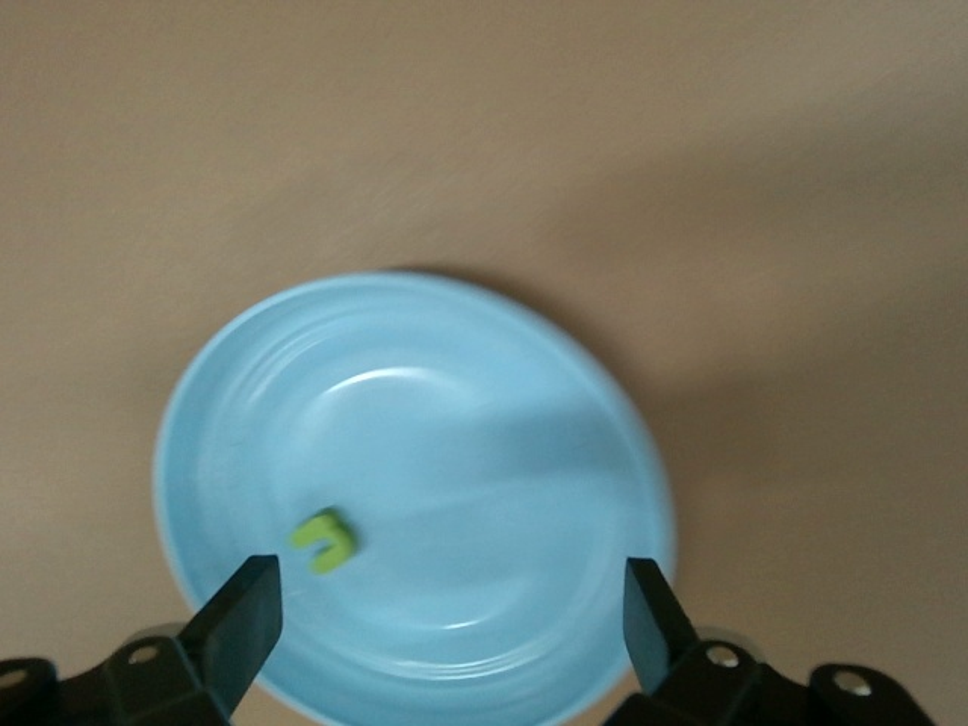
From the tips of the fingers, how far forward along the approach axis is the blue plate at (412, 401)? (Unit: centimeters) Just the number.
6.8

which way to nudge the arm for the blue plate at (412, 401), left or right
left

